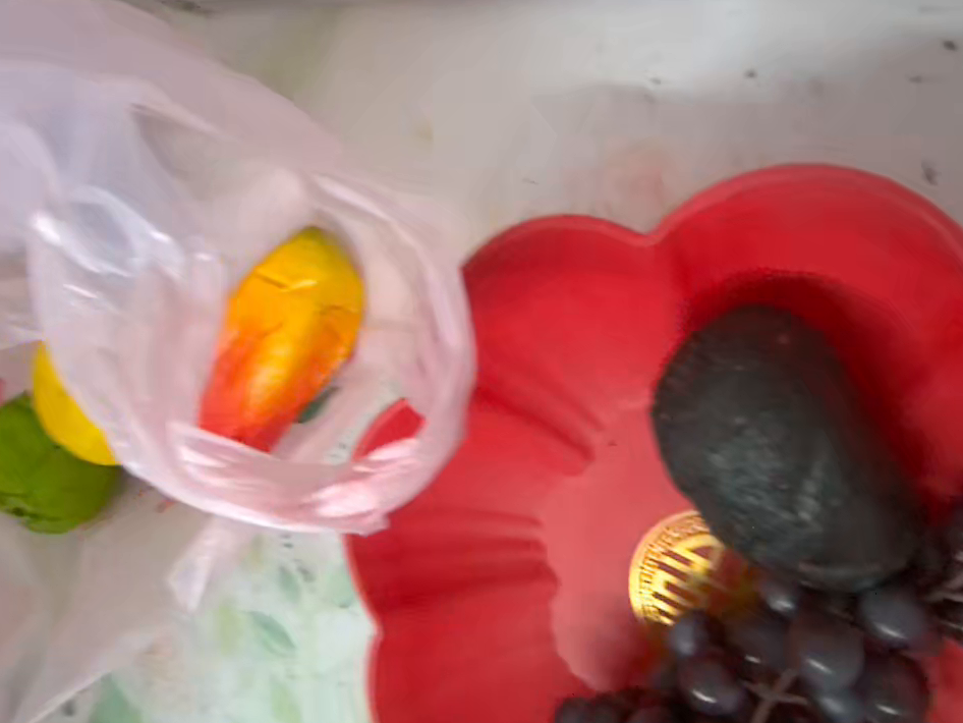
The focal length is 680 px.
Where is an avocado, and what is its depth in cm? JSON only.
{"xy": [778, 457], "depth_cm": 16.8}
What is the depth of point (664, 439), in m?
0.19
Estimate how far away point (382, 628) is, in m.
0.25
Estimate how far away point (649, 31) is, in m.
0.21
